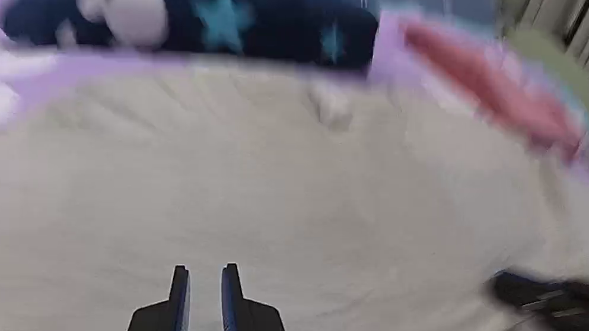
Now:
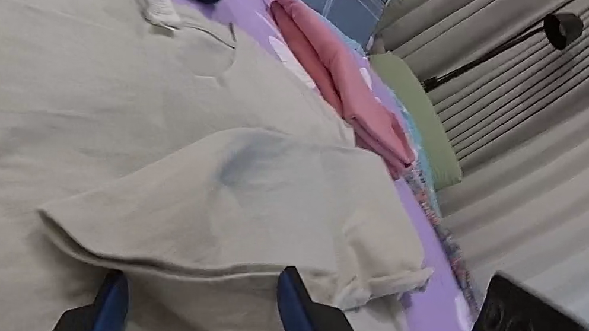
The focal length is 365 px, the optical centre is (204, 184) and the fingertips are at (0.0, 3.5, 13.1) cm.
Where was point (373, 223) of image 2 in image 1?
[563, 224]
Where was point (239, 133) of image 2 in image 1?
[435, 189]
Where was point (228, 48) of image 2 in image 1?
[396, 115]
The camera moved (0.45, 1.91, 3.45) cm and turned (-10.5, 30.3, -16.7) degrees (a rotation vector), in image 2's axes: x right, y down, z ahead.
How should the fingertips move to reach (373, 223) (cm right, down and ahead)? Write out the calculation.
In image 1: (563, 224)
Lens distortion: too large to triangulate
Depth: about 28.5 cm
Right of the camera: about 14.3 cm
Down from the camera: about 3.3 cm
Offset = (right, down, depth) - fingertips = (14.3, 3.3, 28.5) - (0.0, 3.5, 13.1) = (14.3, -0.2, 15.4) cm
Between the fingers? no
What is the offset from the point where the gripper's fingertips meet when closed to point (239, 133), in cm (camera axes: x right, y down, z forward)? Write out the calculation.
In image 1: (435, 189)
Lens distortion: too large to triangulate
Depth: about 19.6 cm
Right of the camera = (x - centre x) * depth / focal length = (239 - 204) * 19.6 / 365 = 1.9 cm
Down from the camera = (y - centre y) * depth / focal length = (133 - 184) * 19.6 / 365 = -2.7 cm
Offset = (right, down, depth) - fingertips = (1.9, -2.7, 19.6) - (0.0, 3.5, 13.1) = (1.9, -6.2, 6.5) cm
Between the fingers? no
